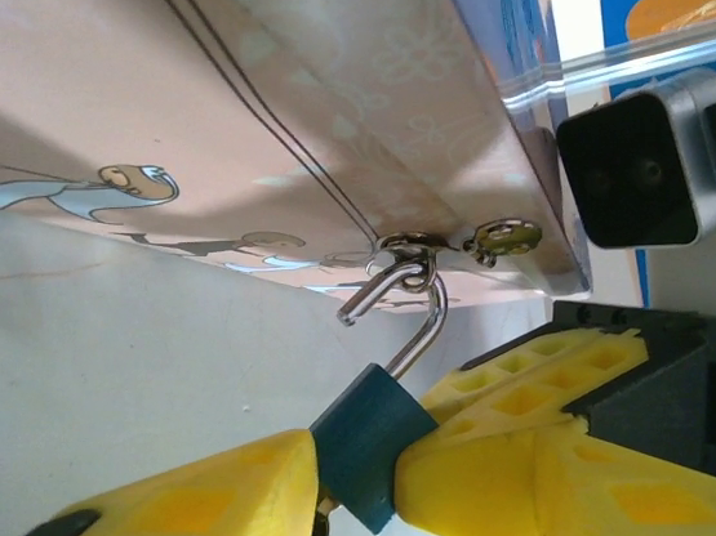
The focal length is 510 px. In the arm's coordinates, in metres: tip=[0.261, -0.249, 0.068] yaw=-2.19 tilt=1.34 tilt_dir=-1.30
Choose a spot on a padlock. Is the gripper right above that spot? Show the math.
Padlock: pixel (368, 441)
Where the gripper would land: (356, 456)
Offset right in the picture ≈ 0.002 m
Offset up in the picture ≈ 0.003 m
Picture right, in the arm's axes = (cos(yaw), sin(yaw)) = (cos(-2.19), sin(-2.19)) = (-0.580, -0.814)
Picture up, in the arm's axes = (-sin(yaw), cos(yaw)) = (0.814, -0.580)
Move = offset right × picture right + offset up × picture up = 0.002 × (-0.580, -0.814) + 0.003 × (0.814, -0.580) = (0.001, -0.003) m
Target = tip + move = (0.261, -0.249) + (0.001, -0.003) = (0.262, -0.252) m
Distance to move = √(0.001² + (-0.003)²) = 0.003 m
Lined up (within 0.02 m)? 0.003 < 0.02, so yes
